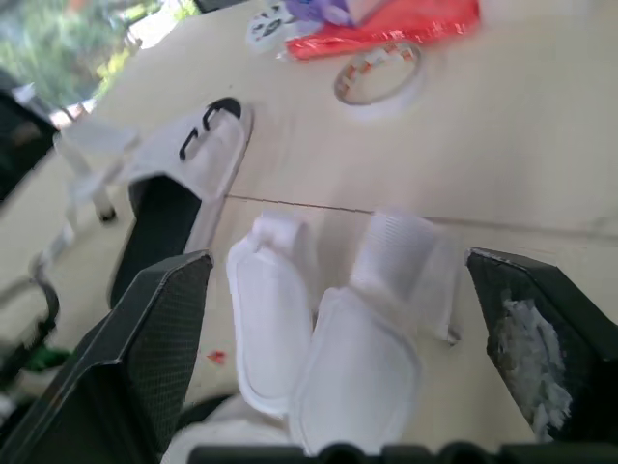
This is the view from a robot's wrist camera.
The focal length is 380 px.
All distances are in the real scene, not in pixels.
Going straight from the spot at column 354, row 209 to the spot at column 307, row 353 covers 13.7 cm.
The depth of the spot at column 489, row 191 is 22.9 cm.
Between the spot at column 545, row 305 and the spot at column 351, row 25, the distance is 36.8 cm.
